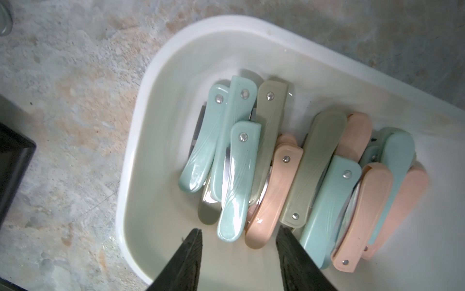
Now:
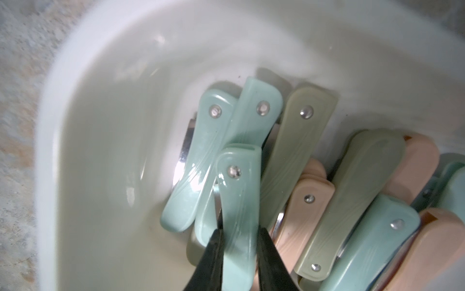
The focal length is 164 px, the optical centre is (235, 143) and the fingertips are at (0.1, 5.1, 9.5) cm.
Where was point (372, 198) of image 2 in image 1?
[329, 158]
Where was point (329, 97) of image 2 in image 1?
[283, 85]
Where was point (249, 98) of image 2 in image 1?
[234, 88]
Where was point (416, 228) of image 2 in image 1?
[360, 177]
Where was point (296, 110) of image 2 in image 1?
[264, 94]
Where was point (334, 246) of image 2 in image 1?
[306, 197]
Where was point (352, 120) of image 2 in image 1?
[313, 105]
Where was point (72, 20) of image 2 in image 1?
[127, 42]
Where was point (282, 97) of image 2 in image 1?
[256, 87]
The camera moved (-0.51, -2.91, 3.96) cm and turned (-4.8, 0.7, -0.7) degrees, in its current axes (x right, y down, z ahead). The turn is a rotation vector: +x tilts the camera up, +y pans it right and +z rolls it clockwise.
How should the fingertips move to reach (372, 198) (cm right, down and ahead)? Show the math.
In image 1: (329, 158)
Lens distortion: small
With the camera's turn undone = (329, 158) rotated by (4.8, -0.7, 0.7) degrees = (326, 145)
Shift in y = 145 - 198 = -53 px
Pixels from centre = 145 - 143 = 2 px
Depth = (focal length × move down - pixels from centre × move ahead) / shift = (164 × (-2.91) - 2 × 3.96) / (-53) = (-477.24 - 7.92) / (-53) = -485.16 / (-53) = 9.2 cm
Right of the camera ≈ 7.7 cm
Down from the camera ≈ 2.9 cm
Offset = (right, down, depth) - fingertips = (7.7, 2.9, 9.2) - (0.1, 5.1, 9.5) = (7.6, -2.2, -0.3) cm
Between the fingers? no
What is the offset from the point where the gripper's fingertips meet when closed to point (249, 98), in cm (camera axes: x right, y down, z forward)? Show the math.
In image 1: (234, 88)
Lens distortion: small, but non-square pixels can throw off triangulation
Estimated depth ≈ 7.8 cm
Right of the camera ≈ 0.7 cm
Down from the camera ≈ -2.0 cm
Offset = (right, down, depth) - fingertips = (0.7, -2.0, 7.8) - (0.1, 5.1, 9.5) = (0.6, -7.1, -1.7) cm
Between the fingers? no
